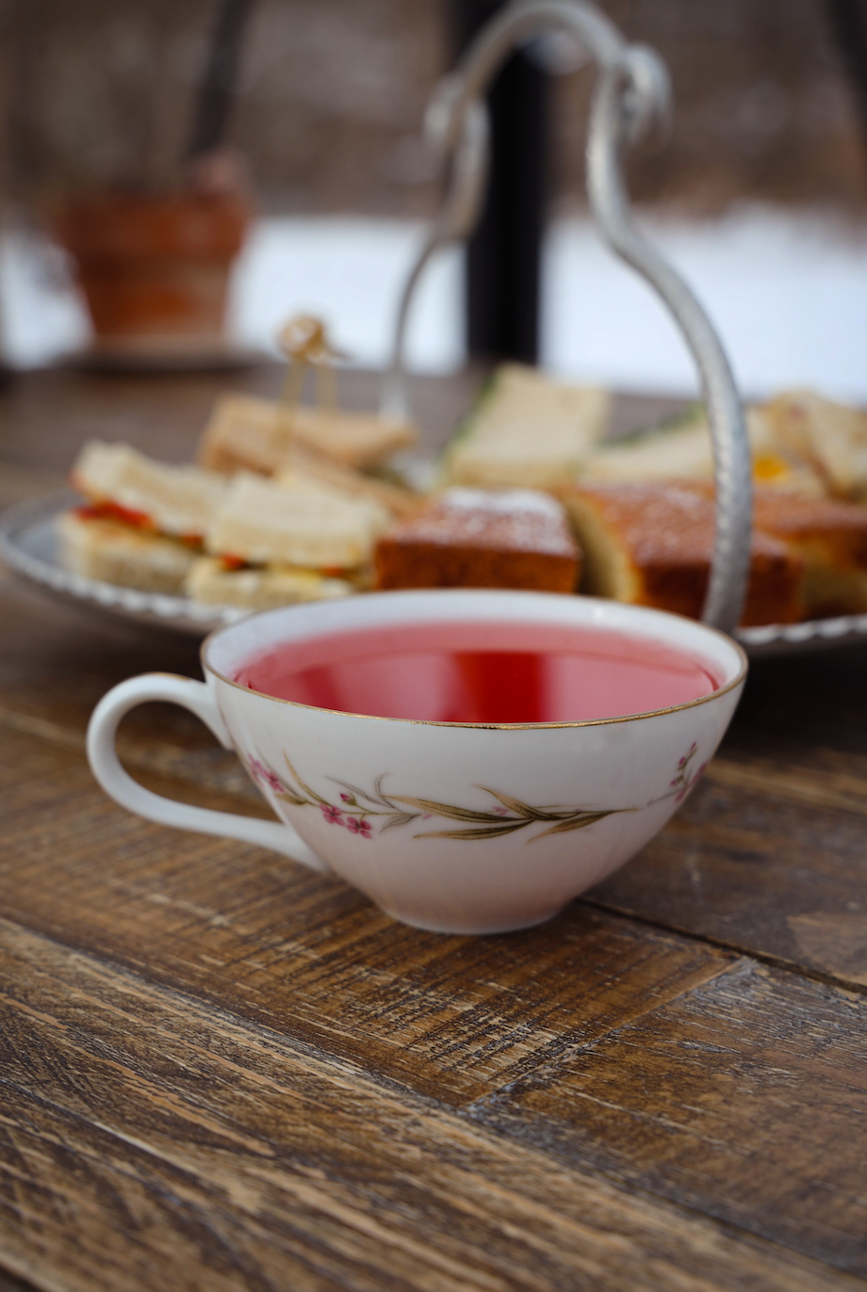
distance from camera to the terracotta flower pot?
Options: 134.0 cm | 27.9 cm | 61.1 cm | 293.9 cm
134.0 cm
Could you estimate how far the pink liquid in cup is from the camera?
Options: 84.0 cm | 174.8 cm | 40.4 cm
40.4 cm
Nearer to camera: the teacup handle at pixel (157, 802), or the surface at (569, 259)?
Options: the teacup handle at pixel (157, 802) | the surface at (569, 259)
the teacup handle at pixel (157, 802)
